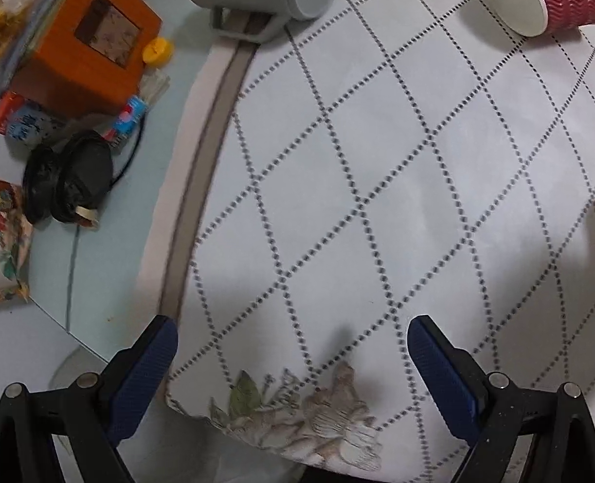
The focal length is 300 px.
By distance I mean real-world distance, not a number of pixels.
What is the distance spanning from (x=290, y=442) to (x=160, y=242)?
0.551ft

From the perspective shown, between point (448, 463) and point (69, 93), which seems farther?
point (69, 93)

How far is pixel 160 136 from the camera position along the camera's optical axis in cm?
21.2

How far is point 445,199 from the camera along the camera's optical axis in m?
0.156

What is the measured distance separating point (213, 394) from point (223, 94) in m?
0.215

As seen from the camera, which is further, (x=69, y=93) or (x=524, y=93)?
(x=69, y=93)

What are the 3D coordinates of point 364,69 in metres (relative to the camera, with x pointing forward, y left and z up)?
(0.171, -0.045, 0.114)

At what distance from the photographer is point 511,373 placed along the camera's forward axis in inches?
5.45

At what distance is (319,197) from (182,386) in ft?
0.543

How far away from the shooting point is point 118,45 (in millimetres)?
184

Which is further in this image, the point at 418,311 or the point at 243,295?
the point at 243,295

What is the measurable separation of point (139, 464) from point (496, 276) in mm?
450

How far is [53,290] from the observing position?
0.239 metres

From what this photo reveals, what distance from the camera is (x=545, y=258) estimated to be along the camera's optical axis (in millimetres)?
138

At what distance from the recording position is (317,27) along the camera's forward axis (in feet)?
0.592

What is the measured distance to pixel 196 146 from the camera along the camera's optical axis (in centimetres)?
19.6

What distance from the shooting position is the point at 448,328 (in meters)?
0.152

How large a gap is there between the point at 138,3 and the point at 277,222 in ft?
0.828

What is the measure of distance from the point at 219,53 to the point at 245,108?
0.065 meters

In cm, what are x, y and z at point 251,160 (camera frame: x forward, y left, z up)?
(18.6, 3.0, 5.2)

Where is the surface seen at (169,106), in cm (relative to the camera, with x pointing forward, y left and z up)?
(21.3, 10.6, 11.1)
